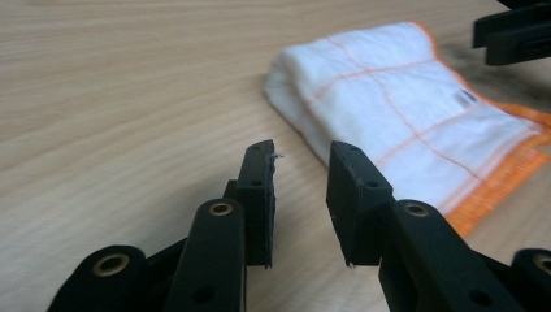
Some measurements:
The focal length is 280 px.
sensor-to-cloth at [402, 103] distance: 15.5 cm.
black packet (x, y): Black packet not visible.
